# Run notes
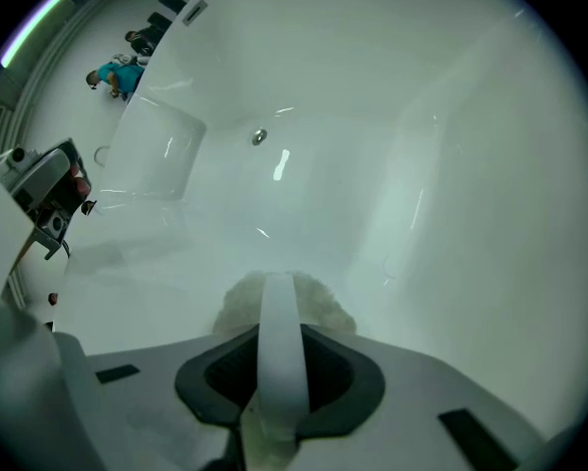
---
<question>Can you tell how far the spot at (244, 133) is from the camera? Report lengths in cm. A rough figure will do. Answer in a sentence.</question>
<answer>The camera is 54 cm from the spot at (244, 133).</answer>
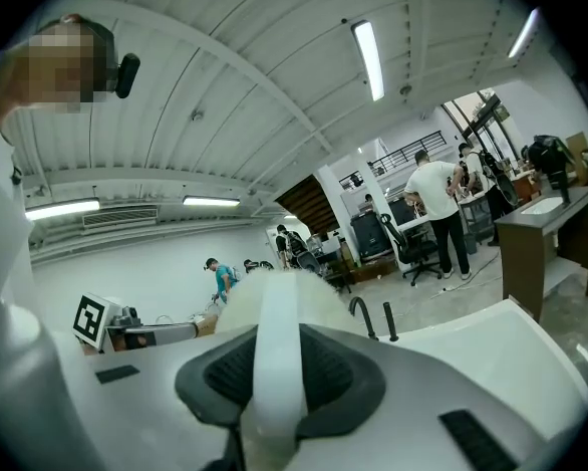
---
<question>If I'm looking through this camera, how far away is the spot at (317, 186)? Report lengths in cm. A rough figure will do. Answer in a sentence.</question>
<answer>The spot at (317, 186) sits about 391 cm away.</answer>
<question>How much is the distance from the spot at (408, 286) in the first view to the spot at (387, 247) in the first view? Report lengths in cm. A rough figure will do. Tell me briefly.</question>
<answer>About 9 cm, straight-line.</answer>
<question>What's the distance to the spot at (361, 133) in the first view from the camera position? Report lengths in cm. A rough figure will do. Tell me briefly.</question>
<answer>Roughly 34 cm from the viewpoint.</answer>
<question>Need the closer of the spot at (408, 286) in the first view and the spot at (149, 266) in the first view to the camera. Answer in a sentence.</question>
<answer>It looks like the spot at (408, 286) in the first view is nearer.</answer>
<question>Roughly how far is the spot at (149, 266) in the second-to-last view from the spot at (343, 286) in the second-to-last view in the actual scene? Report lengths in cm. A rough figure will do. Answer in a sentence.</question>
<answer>It's about 72 cm.</answer>
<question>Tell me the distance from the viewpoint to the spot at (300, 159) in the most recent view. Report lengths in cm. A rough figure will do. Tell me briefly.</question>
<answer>About 304 cm from the camera.</answer>
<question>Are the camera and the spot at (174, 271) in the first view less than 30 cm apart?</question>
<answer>no</answer>
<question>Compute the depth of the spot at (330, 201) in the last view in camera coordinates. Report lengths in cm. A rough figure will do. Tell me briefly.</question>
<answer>About 338 cm.</answer>
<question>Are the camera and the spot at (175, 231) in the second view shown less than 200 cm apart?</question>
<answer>no</answer>
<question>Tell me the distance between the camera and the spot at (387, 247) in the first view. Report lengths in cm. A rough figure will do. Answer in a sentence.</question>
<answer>That's 30 cm.</answer>
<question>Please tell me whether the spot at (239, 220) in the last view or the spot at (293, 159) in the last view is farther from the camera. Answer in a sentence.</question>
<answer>The spot at (239, 220) in the last view is further.</answer>
